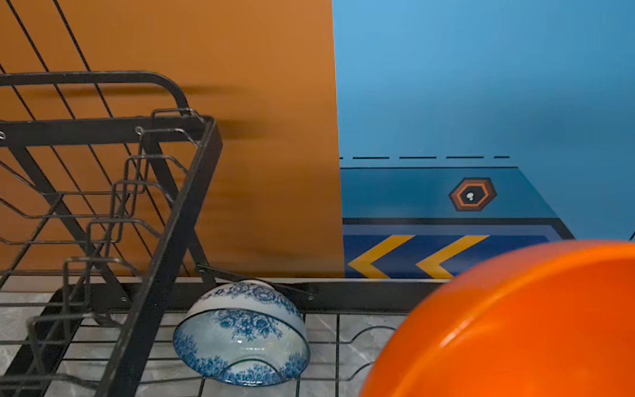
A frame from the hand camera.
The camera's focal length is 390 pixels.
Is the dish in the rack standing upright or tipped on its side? It is tipped on its side, with its opening facing the camera.
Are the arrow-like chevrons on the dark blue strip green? No, they are yellow.
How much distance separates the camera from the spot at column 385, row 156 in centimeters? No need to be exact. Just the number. 37
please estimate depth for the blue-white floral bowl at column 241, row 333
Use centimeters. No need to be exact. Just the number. 39
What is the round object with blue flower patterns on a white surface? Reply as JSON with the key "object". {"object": "bowl"}
